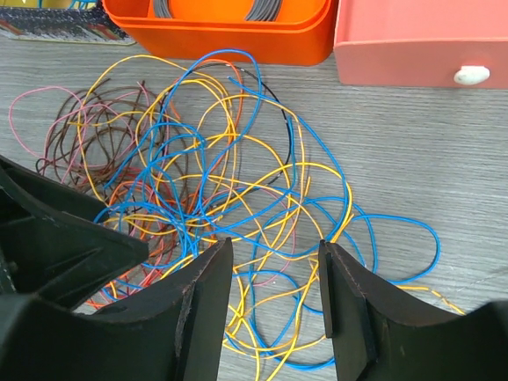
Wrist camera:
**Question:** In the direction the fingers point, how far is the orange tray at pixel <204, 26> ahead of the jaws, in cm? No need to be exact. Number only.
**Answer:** 19

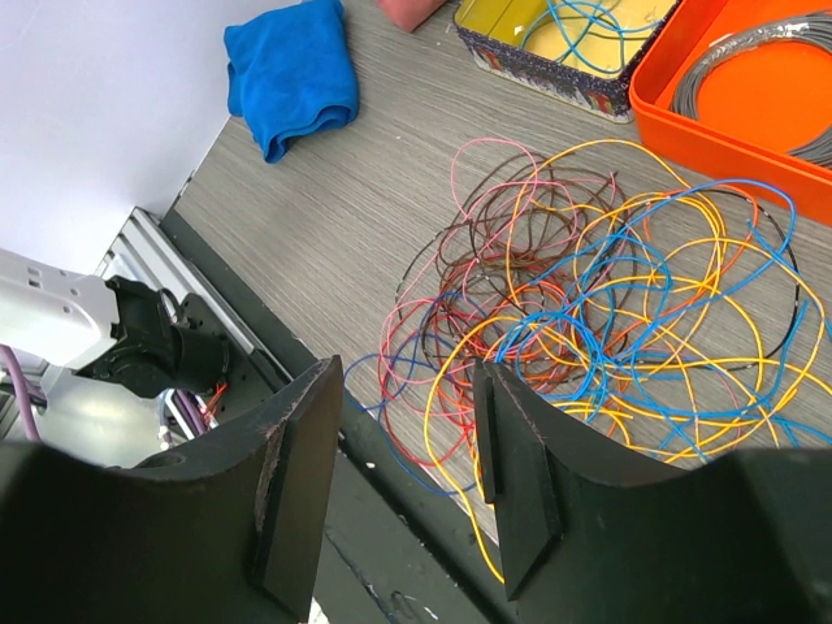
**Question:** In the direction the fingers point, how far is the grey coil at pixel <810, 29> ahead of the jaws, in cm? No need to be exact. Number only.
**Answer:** 27

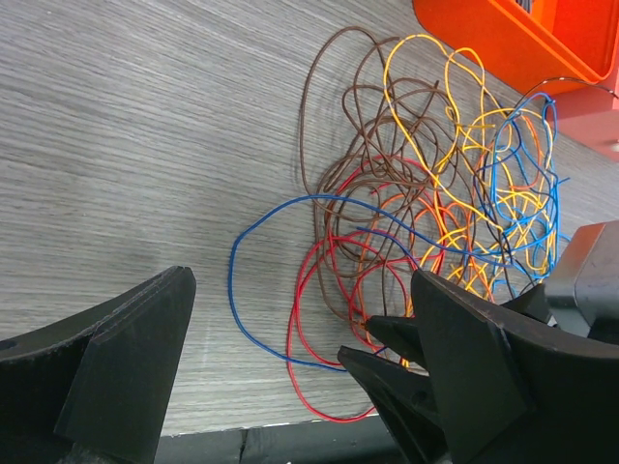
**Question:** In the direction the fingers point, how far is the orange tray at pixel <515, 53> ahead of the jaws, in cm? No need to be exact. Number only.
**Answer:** 21

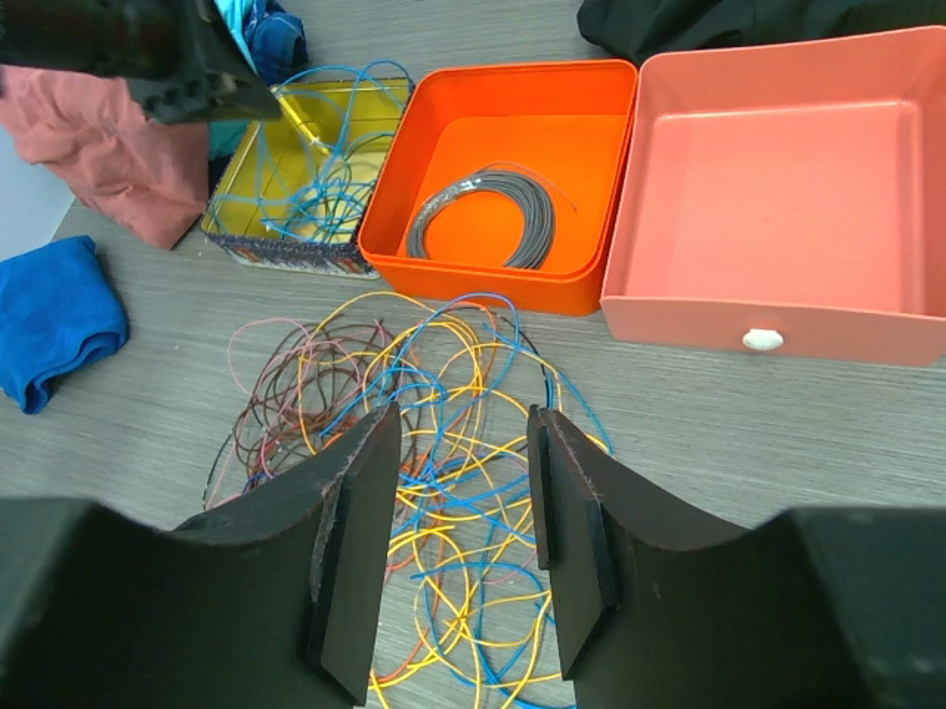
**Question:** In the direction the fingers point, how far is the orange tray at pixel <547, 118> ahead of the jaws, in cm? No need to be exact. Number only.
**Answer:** 39

